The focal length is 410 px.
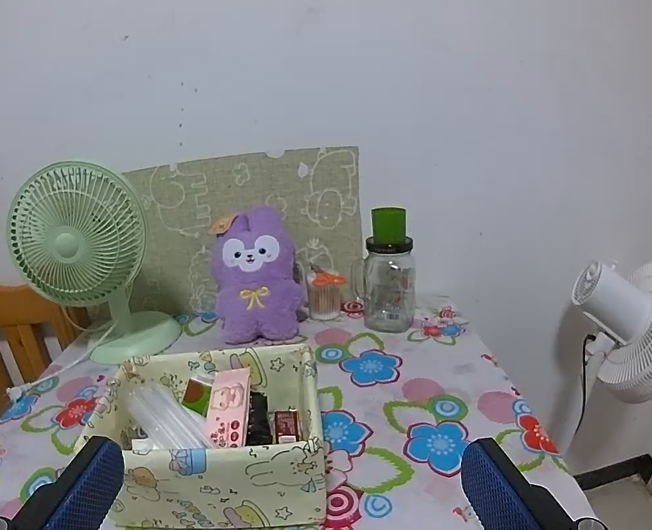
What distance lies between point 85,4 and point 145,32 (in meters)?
0.159

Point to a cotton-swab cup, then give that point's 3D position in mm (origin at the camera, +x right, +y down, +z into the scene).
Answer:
(327, 295), at (2, 50, 673)

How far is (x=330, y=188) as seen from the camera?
70.5 centimetres

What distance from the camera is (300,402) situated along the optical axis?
0.382 m

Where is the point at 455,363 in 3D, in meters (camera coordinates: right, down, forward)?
(0.179, 0.130, 0.529)

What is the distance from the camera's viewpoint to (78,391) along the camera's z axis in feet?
1.627

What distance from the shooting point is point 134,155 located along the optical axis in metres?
0.664

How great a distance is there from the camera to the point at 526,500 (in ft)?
0.238

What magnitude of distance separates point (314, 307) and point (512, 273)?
0.407 metres

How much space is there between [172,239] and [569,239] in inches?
31.12

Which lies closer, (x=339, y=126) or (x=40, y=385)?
(x=40, y=385)

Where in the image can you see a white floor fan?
[639, 328]

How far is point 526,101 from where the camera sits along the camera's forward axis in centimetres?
67.1

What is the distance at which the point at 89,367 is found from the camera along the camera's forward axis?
1.850ft

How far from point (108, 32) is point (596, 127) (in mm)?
962

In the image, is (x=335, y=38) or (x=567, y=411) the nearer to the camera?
(x=335, y=38)

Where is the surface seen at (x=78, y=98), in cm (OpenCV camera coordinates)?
(-44.8, -33.2, 62.1)

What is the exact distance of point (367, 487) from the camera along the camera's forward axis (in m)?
0.330

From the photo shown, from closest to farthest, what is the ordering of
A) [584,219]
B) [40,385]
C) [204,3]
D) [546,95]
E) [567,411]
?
[40,385] < [204,3] < [546,95] < [584,219] < [567,411]
